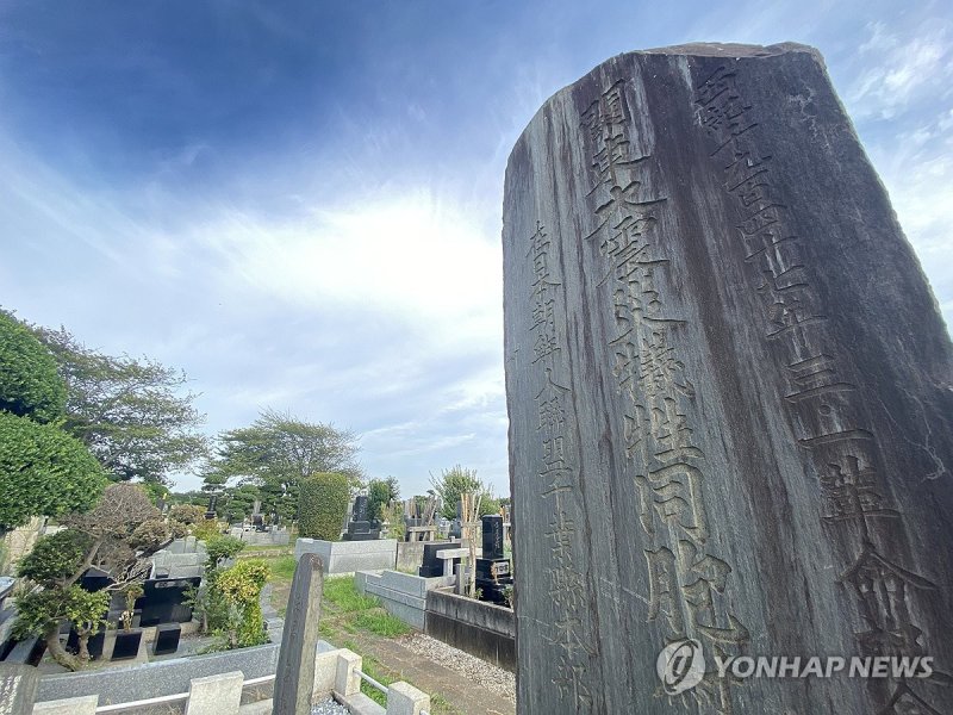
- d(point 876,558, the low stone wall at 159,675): 4.91 m
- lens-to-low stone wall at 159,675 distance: 4.11 m
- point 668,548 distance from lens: 1.78 m
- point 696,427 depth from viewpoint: 1.79 m
